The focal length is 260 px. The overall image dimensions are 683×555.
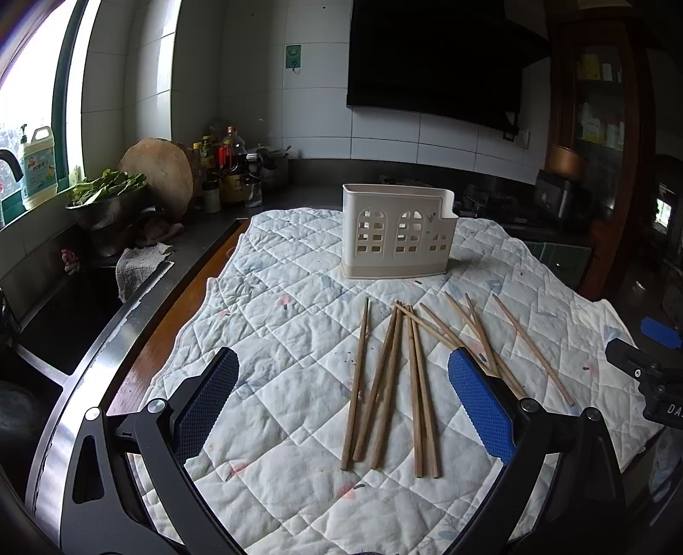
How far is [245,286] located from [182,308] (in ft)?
0.368

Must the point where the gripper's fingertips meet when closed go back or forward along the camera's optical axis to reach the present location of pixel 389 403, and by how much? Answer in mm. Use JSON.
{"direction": "forward", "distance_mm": 100}

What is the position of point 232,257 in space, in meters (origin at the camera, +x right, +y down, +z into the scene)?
(-0.227, -0.038, 0.498)

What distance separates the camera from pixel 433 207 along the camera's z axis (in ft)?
1.258

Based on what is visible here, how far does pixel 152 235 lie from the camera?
1.927 feet

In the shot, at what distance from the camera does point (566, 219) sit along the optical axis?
86.3 centimetres

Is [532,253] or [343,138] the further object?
[343,138]

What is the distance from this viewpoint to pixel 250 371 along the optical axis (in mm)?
263

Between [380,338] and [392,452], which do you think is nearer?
[392,452]

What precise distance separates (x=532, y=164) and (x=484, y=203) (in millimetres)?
637

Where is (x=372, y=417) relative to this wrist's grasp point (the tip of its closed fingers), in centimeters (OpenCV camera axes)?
(2.7, 9.8, 9.1)

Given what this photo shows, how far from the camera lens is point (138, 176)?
21.76 inches

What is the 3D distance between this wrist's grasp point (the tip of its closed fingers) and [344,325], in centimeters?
20.7

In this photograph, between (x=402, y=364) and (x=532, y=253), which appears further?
(x=532, y=253)

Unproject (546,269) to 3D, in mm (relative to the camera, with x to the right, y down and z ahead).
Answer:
(479, -15, 491)

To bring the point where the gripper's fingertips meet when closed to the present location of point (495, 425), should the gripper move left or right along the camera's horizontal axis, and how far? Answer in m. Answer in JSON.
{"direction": "right", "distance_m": 0.046}

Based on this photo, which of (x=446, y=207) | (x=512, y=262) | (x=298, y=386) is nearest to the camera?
(x=298, y=386)

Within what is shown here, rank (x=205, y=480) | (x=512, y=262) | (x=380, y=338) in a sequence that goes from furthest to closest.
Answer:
(x=512, y=262)
(x=380, y=338)
(x=205, y=480)

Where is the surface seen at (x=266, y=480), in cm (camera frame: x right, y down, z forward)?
(-6.4, 16.7, 16.0)

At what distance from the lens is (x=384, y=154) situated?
1167 mm

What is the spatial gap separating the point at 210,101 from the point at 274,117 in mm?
327

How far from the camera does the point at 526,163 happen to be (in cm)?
115.6

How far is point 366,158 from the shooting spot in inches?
46.38

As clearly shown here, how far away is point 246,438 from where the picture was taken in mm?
193

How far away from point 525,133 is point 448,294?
1366 millimetres

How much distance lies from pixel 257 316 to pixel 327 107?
108.8 centimetres

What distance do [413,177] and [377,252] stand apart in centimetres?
95.3
